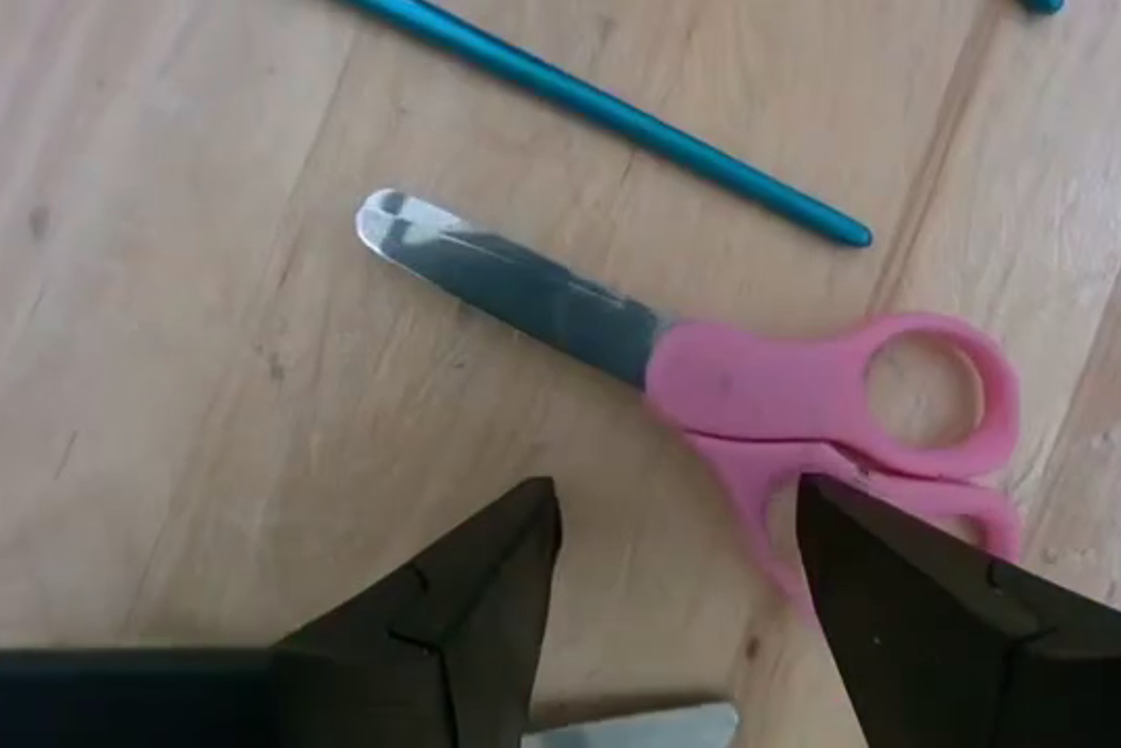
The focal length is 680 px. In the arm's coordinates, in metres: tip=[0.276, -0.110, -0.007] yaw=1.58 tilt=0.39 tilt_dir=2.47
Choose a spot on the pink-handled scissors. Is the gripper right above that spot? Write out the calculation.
Pink-handled scissors: pixel (771, 383)
Where the gripper would land: (663, 492)
Offset right in the picture: about 0.015 m
Offset up in the picture: about 0.019 m
Picture right, in the arm's axes = (cos(yaw), sin(yaw)) = (cos(1.58), sin(1.58)) = (-0.009, 1.000)
Picture up, in the arm's axes = (-sin(yaw), cos(yaw)) = (-1.000, -0.009)
Move = offset right * picture right + offset up * picture up = 0.015 * (-0.009, 1.000) + 0.019 * (-1.000, -0.009) = (-0.019, 0.015) m
Target = tip + move = (0.276, -0.110) + (-0.019, 0.015) = (0.257, -0.095) m
Distance to move = sqrt((-0.019)^2 + 0.015^2) = 0.024 m
Lined up (within 0.02 m)? 0.024 >= 0.02, so no
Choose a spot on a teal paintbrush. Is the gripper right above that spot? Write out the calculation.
Teal paintbrush: pixel (602, 111)
Where the gripper would land: (663, 492)
Offset right in the picture: about -0.010 m
Offset up in the picture: about 0.060 m
Picture right, in the arm's axes = (cos(yaw), sin(yaw)) = (cos(1.58), sin(1.58)) = (-0.009, 1.000)
Picture up, in the arm's axes = (-sin(yaw), cos(yaw)) = (-1.000, -0.009)
Move = offset right * picture right + offset up * picture up = -0.010 * (-0.009, 1.000) + 0.060 * (-1.000, -0.009) = (-0.060, -0.011) m
Target = tip + move = (0.276, -0.110) + (-0.060, -0.011) = (0.216, -0.121) m
Distance to move = sqrt((-0.060)^2 + (-0.011)^2) = 0.061 m
Lined up (within 0.02 m)? 0.061 >= 0.02, so no
